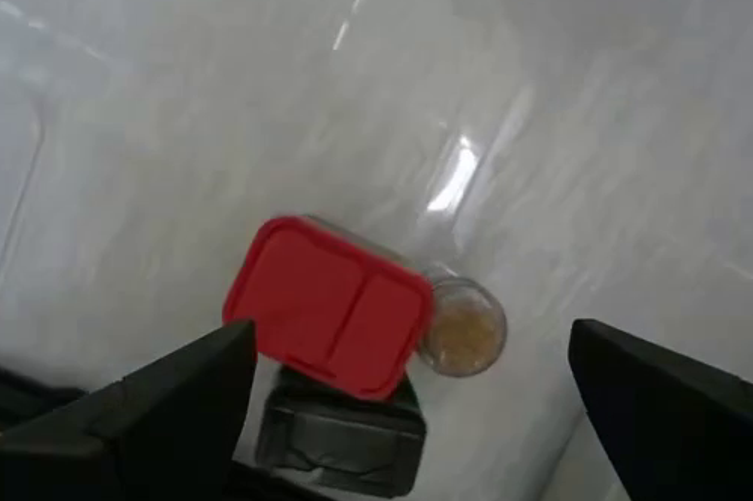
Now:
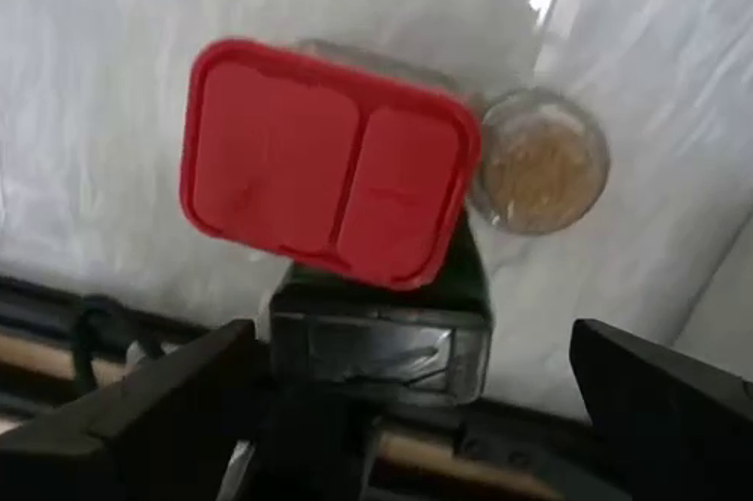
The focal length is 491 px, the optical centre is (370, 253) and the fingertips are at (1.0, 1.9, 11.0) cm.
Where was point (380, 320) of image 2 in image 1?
[348, 421]
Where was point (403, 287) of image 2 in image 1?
[368, 398]
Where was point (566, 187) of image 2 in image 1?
[479, 345]
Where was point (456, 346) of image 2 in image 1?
[400, 447]
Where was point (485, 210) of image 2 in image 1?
[425, 353]
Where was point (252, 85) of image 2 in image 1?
[302, 247]
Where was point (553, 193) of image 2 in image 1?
[469, 348]
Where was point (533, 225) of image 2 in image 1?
[454, 368]
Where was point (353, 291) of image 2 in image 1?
[332, 398]
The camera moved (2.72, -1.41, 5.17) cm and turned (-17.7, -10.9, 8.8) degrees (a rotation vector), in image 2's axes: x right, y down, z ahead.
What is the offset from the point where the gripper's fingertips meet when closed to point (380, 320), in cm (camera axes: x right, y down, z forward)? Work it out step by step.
Same point in image 1: (348, 421)
Lens distortion: small
Without the rotation = (348, 421) rotated by (17.7, 10.9, -8.8) degrees = (455, 259)
Shift in x = 455 − 380 = 75 px
Pixels from centre = 455 − 370 = 85 px
Depth = (focal length × move right − pixels from centre × move ahead) / shift = (491 × 2.72 − 85 × 5.17) / 75 = (1335.52 − 439.45) / 75 = 896.07 / 75 = 11.9 cm
Right of the camera = (x − centre x) × depth / focal length = (380 − 370) × 11.9 / 491 = 0.2 cm
Down from the camera = (y − centre y) × depth / focal length = (320 − 253) × 11.9 / 491 = 1.6 cm
Offset = (right, down, depth) − fingertips = (0.2, 1.6, 11.9) − (1.0, 1.9, 11.0) = (-0.8, -0.3, 0.9) cm
Is that point where the fingertips would close? maybe
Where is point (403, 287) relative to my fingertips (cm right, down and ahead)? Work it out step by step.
Same point in image 1: (368, 398)
Lens distortion: small
Without the rotation = (368, 398) rotated by (17.7, 10.9, -8.8) degrees = (471, 235)
Shift in x = 471 − 403 = 68 px
Pixels from centre = 471 − 370 = 101 px
Depth = (focal length × move right − pixels from centre × move ahead) / shift = (491 × 2.72 − 101 × 5.17) / 68 = (1335.52 − 522.17) / 68 = 813.35 / 68 = 12.0 cm
Right of the camera = (x − centre x) × depth / focal length = (403 − 370) × 12.0 / 491 = 0.8 cm
Down from the camera = (y − centre y) × depth / focal length = (287 − 253) × 12.0 / 491 = 0.8 cm
Offset = (right, down, depth) − fingertips = (0.8, 0.8, 12.0) − (1.0, 1.9, 11.0) = (-0.2, -1.1, 1.0) cm
Is that point where the fingertips would close? maybe
